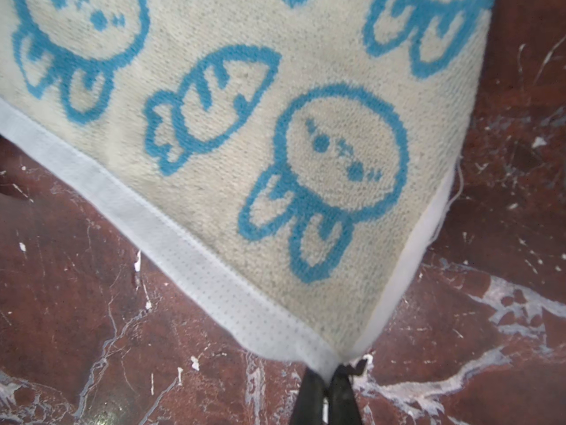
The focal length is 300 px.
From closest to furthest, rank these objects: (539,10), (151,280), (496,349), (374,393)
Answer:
(539,10), (496,349), (374,393), (151,280)

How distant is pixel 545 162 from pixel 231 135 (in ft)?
0.409

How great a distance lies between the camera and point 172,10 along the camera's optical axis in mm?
123

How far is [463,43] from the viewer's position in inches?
3.74

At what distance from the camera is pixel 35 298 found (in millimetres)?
204

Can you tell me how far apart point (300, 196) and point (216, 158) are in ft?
0.124

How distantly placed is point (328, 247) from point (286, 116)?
1.94 inches

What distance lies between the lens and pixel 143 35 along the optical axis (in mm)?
128

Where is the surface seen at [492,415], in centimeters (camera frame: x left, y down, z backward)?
(-10.5, 9.5, -13.8)

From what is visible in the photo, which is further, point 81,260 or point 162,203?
point 81,260

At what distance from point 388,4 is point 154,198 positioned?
115 millimetres

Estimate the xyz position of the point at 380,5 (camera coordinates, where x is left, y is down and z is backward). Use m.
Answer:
(-0.035, -0.069, -0.100)

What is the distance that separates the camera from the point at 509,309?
12.3cm

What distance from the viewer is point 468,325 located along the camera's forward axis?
130 millimetres

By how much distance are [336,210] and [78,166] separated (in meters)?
0.116

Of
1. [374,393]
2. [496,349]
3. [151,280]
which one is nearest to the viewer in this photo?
[496,349]

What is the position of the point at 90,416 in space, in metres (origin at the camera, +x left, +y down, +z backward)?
(0.125, 0.127, -0.221)

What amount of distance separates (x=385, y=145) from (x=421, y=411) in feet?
0.432

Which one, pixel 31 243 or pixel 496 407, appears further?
pixel 31 243

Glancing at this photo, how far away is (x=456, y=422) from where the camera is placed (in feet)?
0.475

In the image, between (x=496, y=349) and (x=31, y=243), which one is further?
(x=31, y=243)

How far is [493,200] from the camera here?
11.3cm

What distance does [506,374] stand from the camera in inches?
5.16
